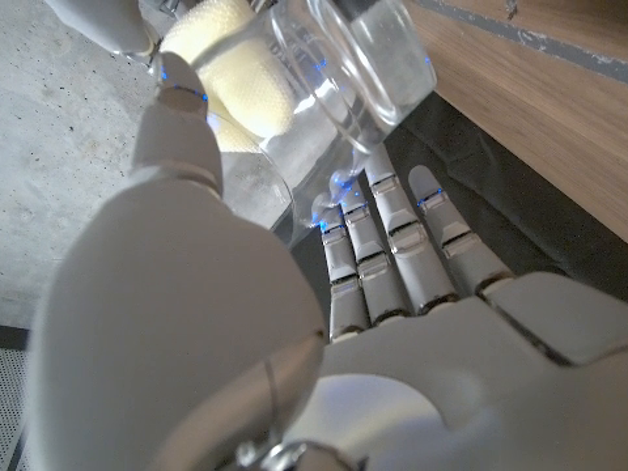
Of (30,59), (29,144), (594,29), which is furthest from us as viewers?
(29,144)

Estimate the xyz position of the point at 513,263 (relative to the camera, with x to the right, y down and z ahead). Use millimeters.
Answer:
(309, 40, 415)

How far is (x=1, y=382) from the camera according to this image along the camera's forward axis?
1136mm

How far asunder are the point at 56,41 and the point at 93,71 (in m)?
0.071

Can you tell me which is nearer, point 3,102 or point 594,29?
point 594,29

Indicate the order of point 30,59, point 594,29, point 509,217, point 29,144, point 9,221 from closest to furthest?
point 594,29 < point 509,217 < point 30,59 < point 29,144 < point 9,221

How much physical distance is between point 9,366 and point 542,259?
5.438 feet

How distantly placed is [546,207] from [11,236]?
138.8 cm

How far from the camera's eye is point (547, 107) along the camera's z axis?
292 millimetres

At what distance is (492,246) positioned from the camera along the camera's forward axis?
0.450 m

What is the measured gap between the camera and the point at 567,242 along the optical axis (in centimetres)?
37.1

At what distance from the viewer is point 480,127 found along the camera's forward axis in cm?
55.3

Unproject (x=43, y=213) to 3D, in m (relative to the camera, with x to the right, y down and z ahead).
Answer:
(-0.793, -0.057, 0.972)

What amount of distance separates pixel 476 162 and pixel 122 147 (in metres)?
0.925

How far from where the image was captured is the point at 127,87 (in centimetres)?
80.9

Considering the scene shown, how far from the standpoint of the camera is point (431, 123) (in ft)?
2.233

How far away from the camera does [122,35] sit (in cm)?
17.1

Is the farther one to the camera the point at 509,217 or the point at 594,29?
the point at 509,217

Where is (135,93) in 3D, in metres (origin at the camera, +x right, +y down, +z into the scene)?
(-0.451, -0.334, 0.819)

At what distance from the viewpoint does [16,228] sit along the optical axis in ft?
3.222

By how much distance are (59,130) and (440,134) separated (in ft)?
3.154

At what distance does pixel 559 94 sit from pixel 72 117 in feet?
3.378

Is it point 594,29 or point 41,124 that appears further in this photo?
point 41,124
